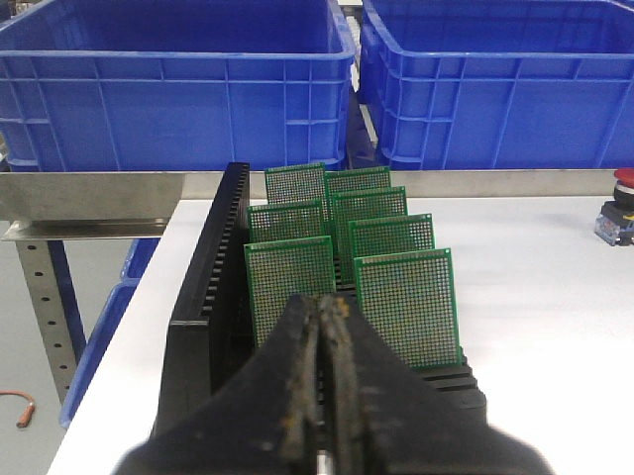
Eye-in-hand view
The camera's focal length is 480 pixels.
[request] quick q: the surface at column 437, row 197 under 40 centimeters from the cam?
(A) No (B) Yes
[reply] A
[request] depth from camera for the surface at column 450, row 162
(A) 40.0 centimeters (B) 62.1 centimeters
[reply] B
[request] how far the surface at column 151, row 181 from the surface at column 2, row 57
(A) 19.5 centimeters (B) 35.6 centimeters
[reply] A
